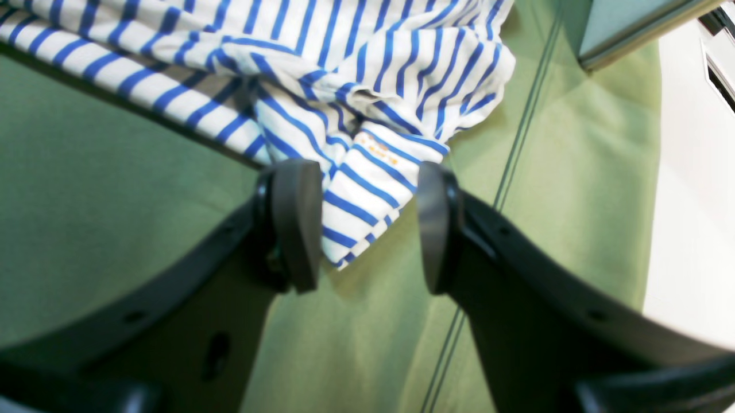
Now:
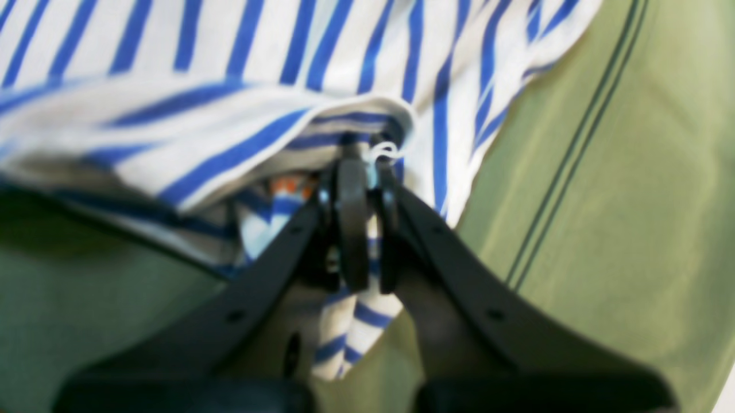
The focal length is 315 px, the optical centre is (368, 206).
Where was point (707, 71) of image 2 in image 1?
[547, 234]
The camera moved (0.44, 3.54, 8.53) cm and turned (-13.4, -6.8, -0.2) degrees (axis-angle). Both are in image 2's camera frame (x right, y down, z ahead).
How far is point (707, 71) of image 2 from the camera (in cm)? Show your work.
In image 1: (547, 234)
Lens distortion: too large to triangulate
Depth by eye ≈ 16.5 cm
